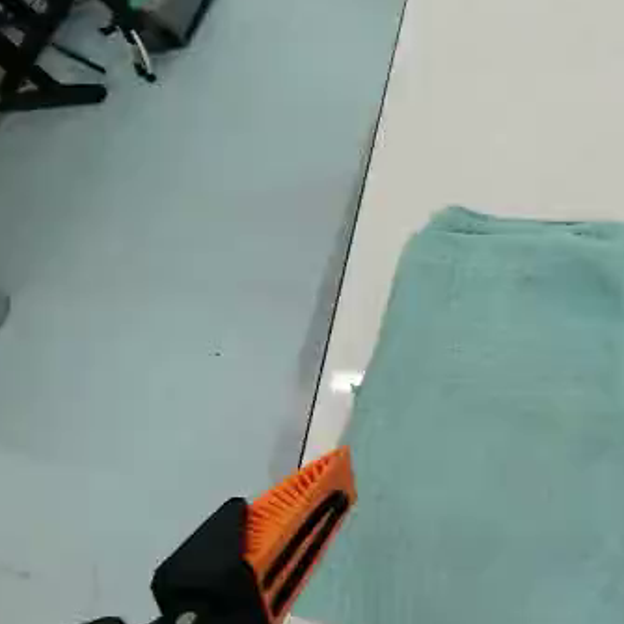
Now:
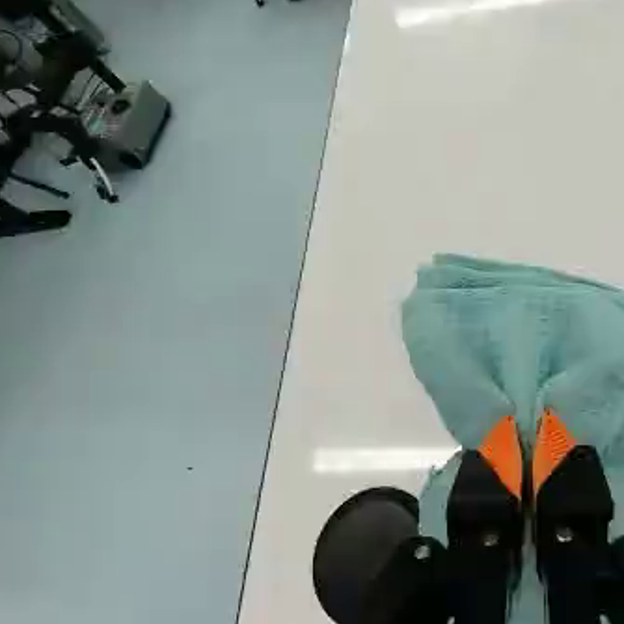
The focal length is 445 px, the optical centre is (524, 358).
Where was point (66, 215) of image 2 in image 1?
[102, 90]
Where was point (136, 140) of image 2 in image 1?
[179, 18]
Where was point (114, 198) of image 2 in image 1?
[152, 77]
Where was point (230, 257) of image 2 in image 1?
[268, 149]
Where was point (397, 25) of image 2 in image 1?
out of view
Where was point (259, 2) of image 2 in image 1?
out of view
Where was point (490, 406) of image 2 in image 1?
moved
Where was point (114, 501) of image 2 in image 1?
[141, 379]
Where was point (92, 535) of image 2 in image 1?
[117, 408]
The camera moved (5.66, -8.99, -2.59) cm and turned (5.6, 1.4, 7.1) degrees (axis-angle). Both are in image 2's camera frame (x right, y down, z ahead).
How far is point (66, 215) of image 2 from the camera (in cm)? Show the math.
Match in image 1: (102, 90)
Lens distortion: too large to triangulate
Estimated depth ≈ 177.2 cm
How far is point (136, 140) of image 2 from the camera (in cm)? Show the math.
Match in image 1: (179, 18)
Lens distortion: too large to triangulate
Estimated depth ≈ 177.5 cm
